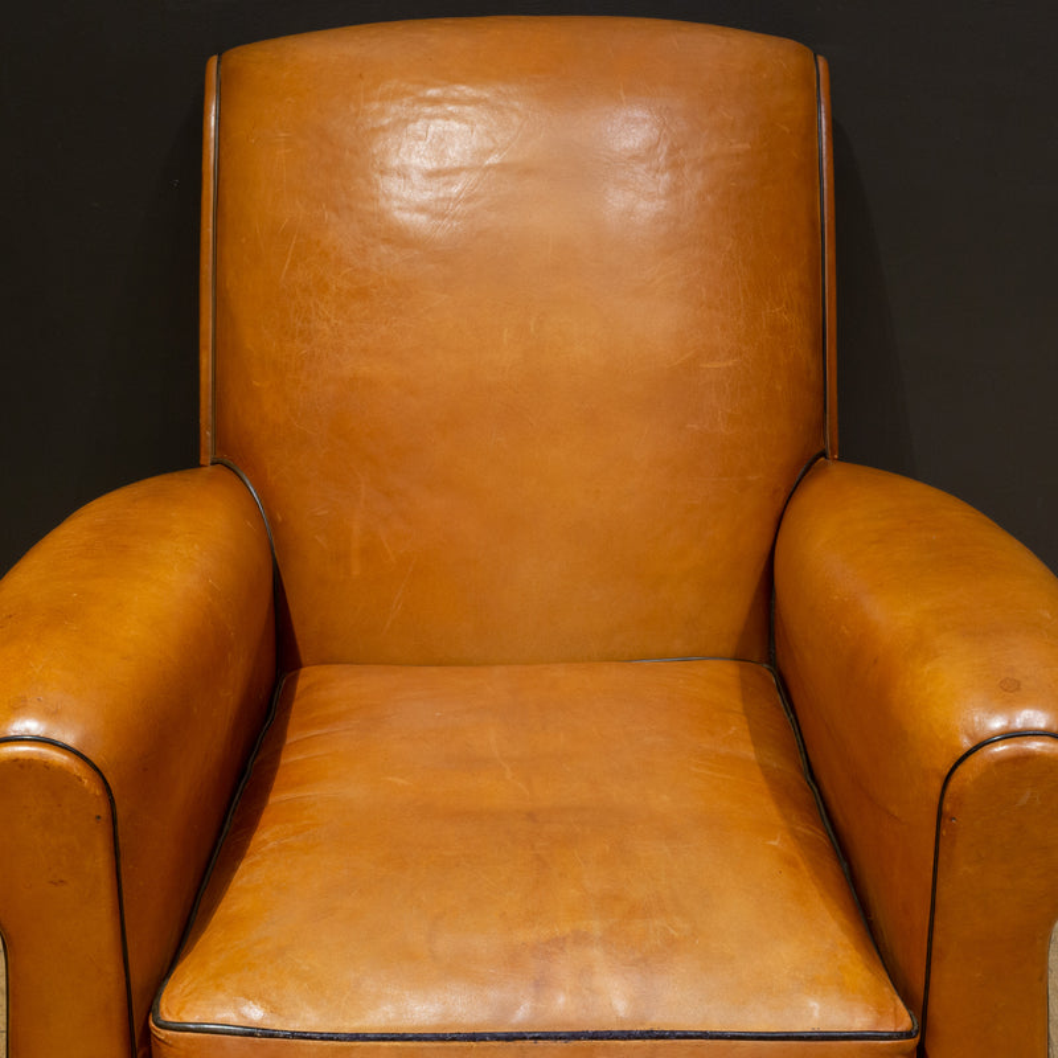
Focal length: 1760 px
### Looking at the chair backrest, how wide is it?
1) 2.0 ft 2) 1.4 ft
1

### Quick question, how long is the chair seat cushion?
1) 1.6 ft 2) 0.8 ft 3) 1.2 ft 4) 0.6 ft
1

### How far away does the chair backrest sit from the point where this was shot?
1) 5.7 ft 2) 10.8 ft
1

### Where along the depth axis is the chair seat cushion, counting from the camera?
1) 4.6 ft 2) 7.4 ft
1

